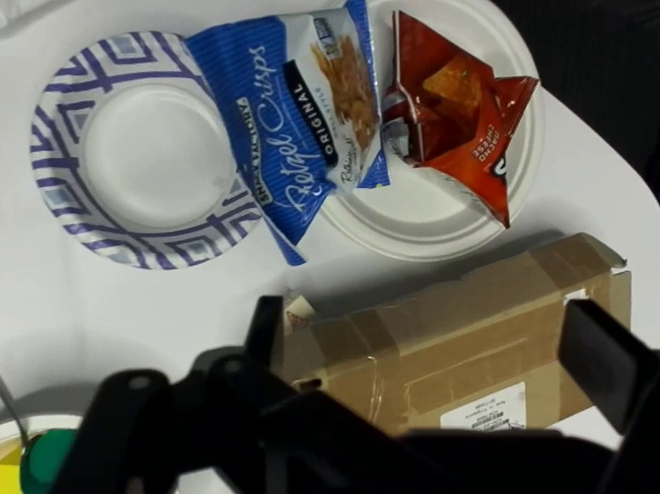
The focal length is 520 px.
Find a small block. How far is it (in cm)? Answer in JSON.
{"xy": [297, 312], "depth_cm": 37.1}
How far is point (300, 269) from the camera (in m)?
0.399
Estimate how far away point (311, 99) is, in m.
0.311
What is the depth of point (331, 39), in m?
0.323
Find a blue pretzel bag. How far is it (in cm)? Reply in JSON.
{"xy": [291, 113], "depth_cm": 31.0}
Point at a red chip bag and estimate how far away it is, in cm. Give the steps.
Location: (462, 120)
Endpoints: (427, 167), (481, 61)
Span in the image = √((481 − 427)² + (167 − 61)²) = 119 px
Physical span ≈ 8.1 cm
Distance from the camera = focal length × physical span / span in the image = 520 × 8.1 / 119 = 35.4 cm
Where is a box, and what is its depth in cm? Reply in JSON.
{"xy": [475, 333], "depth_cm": 36.1}
